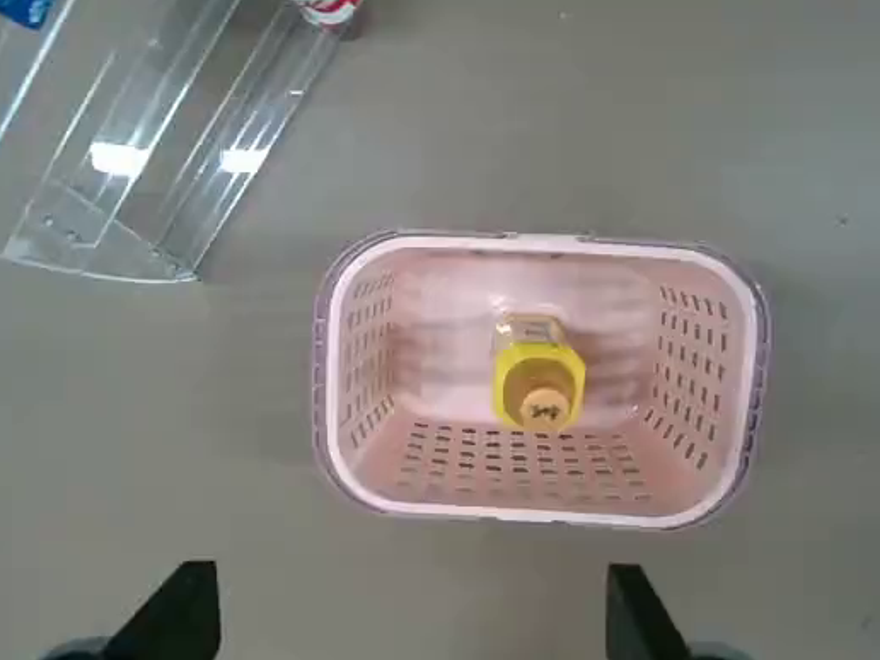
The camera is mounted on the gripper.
What's the approach distance from the fingertips to the basket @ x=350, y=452, in mm? Tell me briefly. Still 312 millimeters.
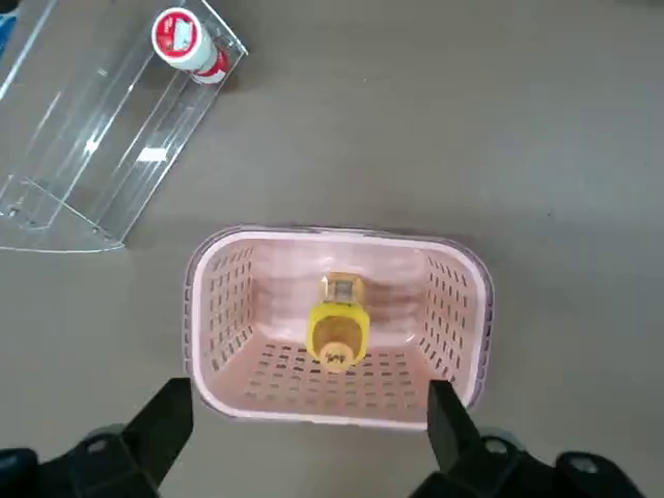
What's the approach distance from the fingertips to the drink, in mm? Tell me briefly. Still 218 millimeters.
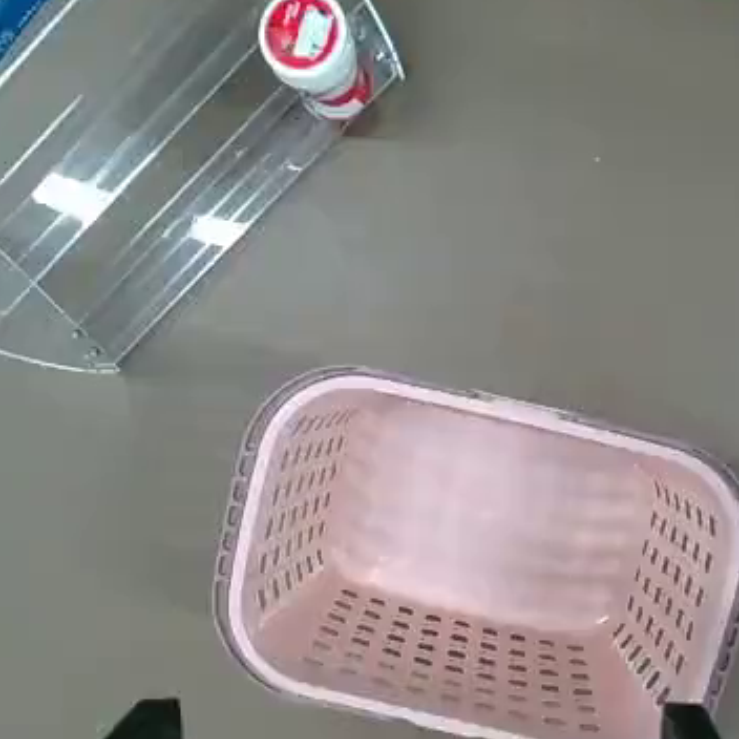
What's the approach distance from the fingertips to the small red-capped bottle @ x=309, y=51, in mm? Tell me briefly. Still 363 millimeters.
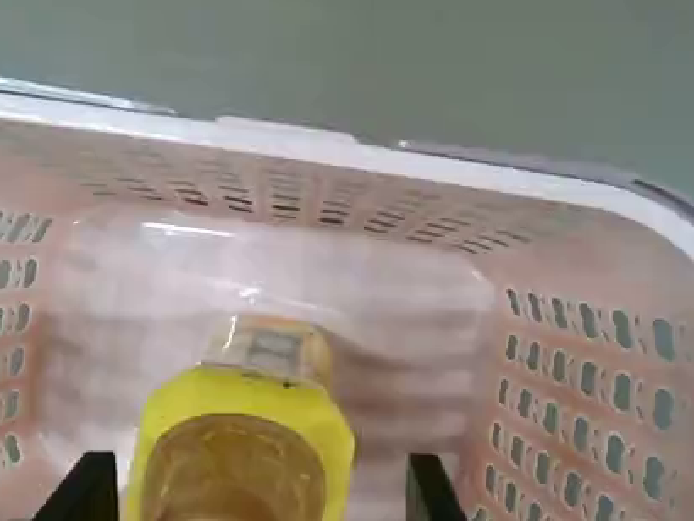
What's the approach distance from the fingertips to the pink basket @ x=635, y=210, in mm? Tell me briefly. Still 31 millimeters.
